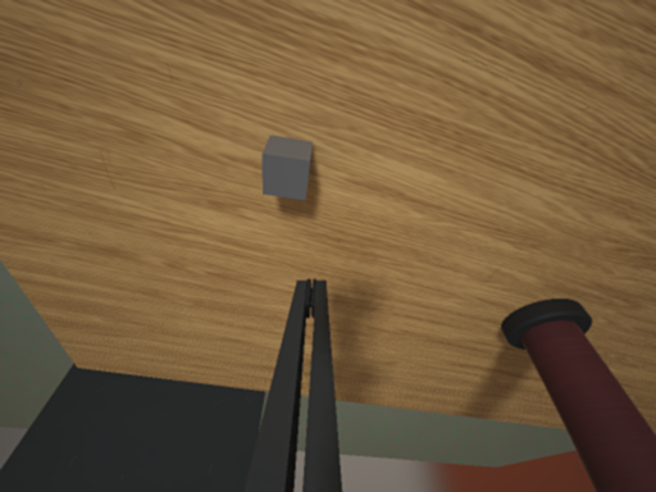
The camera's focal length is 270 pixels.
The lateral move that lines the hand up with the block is 1.8 cm left.
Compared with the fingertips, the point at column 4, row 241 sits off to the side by 30.1 cm left.
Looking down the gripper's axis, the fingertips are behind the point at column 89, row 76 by 9.1 cm.
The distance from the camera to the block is 17.1 cm.
